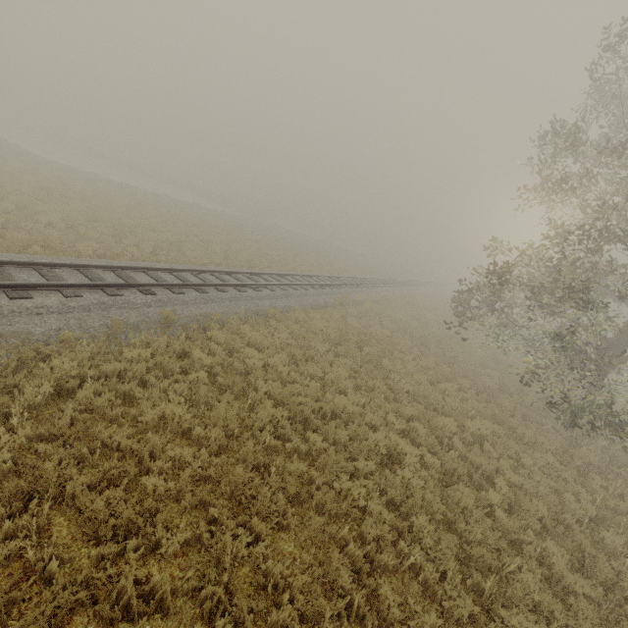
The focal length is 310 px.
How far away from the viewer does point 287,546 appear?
16.7 feet

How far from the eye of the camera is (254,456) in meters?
6.21

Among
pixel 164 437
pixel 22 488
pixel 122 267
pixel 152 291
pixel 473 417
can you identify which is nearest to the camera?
pixel 22 488

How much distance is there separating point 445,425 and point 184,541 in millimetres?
7882

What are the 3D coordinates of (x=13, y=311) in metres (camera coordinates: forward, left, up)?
(7.10, 6.80, 0.06)

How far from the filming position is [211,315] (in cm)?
1100

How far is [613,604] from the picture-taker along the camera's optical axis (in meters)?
6.10

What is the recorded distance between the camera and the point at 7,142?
1275 inches

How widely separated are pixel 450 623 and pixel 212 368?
705 centimetres

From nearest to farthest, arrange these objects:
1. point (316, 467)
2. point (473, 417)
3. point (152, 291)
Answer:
point (316, 467), point (152, 291), point (473, 417)

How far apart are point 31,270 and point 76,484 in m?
7.52

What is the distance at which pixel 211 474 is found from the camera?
5617 mm

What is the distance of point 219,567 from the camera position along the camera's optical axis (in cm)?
436

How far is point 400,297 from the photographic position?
30.3 metres

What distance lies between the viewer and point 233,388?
807cm

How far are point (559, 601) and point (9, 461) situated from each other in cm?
966

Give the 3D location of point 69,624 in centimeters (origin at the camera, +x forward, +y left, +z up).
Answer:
(345, 269, -341)

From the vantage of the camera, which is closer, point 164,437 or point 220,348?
point 164,437

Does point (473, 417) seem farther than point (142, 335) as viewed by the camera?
Yes

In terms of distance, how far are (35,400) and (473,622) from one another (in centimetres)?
803

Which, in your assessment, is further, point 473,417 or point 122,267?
point 473,417

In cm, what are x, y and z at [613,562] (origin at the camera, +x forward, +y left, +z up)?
(679, -649, -538)
